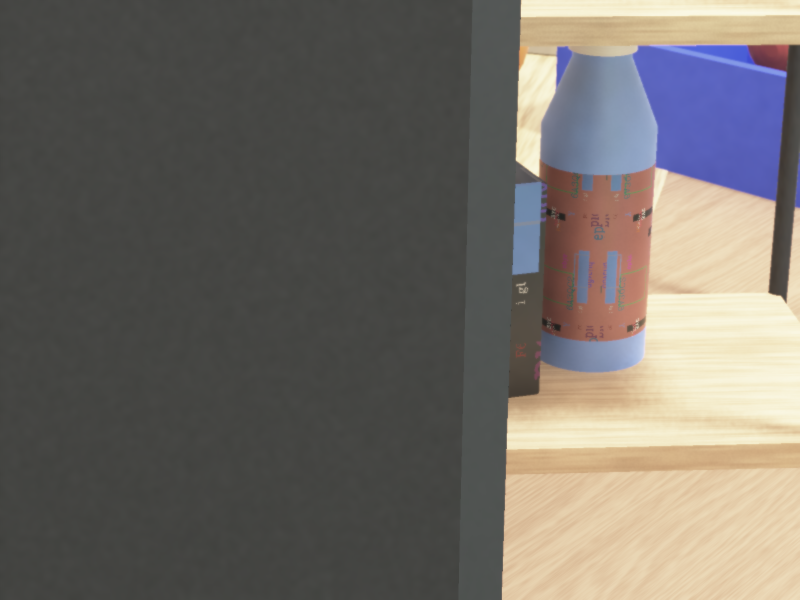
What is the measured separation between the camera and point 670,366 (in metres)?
0.89

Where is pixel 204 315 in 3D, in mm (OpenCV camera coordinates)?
(-50, 4, 505)

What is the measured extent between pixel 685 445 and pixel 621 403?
1.87 inches

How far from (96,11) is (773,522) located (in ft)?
1.28

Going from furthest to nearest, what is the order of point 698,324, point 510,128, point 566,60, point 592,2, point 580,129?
point 566,60, point 698,324, point 580,129, point 592,2, point 510,128

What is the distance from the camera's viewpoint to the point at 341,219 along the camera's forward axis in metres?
0.47

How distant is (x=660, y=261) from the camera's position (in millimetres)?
1055

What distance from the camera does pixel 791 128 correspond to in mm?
944

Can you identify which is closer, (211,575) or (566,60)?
(211,575)

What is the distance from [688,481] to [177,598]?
0.32 meters

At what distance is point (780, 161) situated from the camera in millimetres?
953

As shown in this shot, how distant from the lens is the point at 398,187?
0.46m

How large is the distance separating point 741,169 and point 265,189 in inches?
28.61

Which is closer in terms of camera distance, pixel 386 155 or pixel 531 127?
pixel 386 155

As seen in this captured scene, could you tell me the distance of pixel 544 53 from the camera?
1478mm

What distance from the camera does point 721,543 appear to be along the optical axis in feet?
2.48

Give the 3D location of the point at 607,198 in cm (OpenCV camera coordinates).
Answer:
(9.0, -4.4, 85.2)
